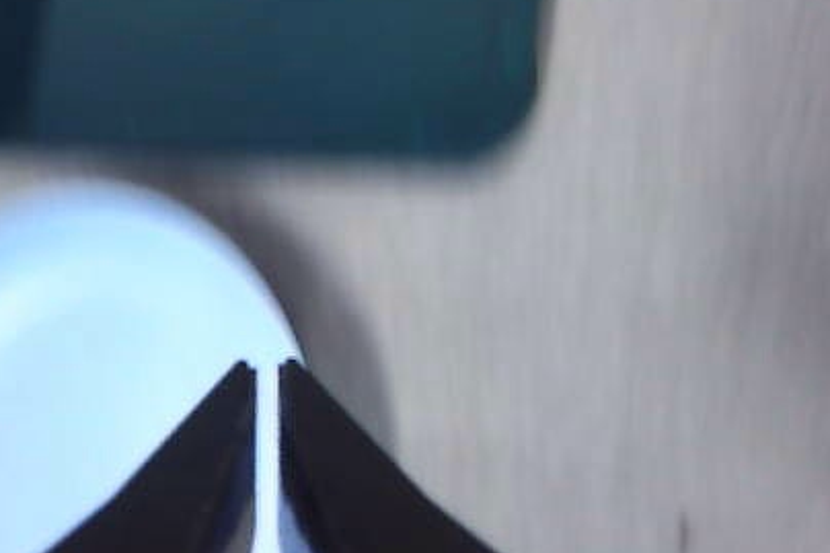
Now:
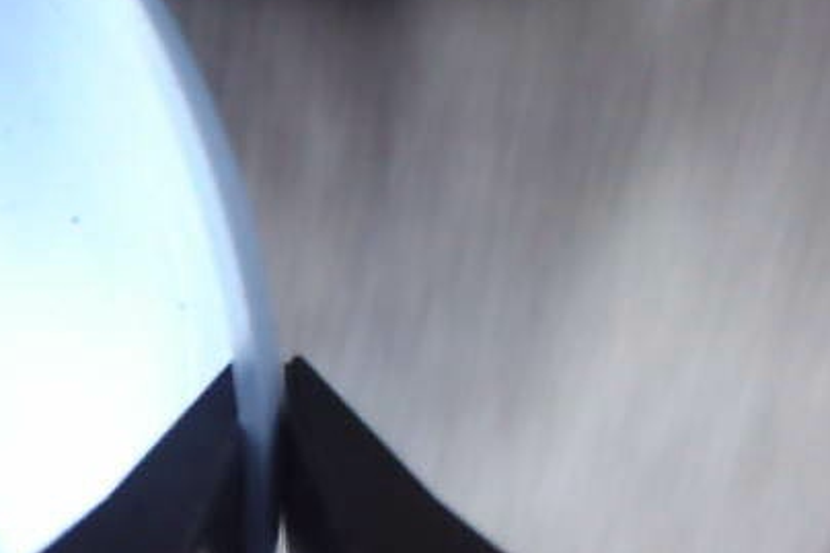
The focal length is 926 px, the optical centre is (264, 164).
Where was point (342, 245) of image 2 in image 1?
[339, 351]
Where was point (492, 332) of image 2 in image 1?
[444, 405]
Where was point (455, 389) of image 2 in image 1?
[418, 452]
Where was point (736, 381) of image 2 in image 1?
[607, 424]
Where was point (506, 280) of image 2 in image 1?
[453, 367]
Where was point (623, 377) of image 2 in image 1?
[534, 429]
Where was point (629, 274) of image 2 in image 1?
[534, 355]
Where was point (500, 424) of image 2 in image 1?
[451, 476]
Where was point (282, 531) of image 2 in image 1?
on the gripper
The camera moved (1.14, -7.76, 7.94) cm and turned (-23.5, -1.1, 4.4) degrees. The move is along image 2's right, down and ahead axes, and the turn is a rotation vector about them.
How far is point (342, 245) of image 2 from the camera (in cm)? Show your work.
Match in image 1: (339, 351)
Lens distortion: small
With the camera's turn undone = (339, 351) rotated by (23.5, 1.1, -4.4) degrees = (357, -41)
Shift in y = -41 − 245 = -286 px
Pixels from centre = -41 − 164 = -205 px
Depth = (focal length × move down − pixels from centre × move ahead) ÷ shift = (926 × (-7.76) − (-205) × 7.94) ÷ (-286) = (-7185.76 − (-1627.7)) ÷ (-286) = -5558.06 ÷ (-286) = 19.4 cm
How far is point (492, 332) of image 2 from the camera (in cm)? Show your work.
Match in image 1: (444, 405)
Lens distortion: small
With the camera's turn undone = (444, 405) rotated by (23.5, 1.1, -4.4) degrees = (463, 4)
Shift in y = 4 − 332 = -328 px
Pixels from centre = 4 − 164 = -160 px
Depth = (focal length × move down − pixels from centre × move ahead) ÷ shift = (926 × (-7.76) − (-160) × 7.94) ÷ (-328) = (-7185.76 − (-1270.4)) ÷ (-328) = -5915.36 ÷ (-328) = 18.0 cm
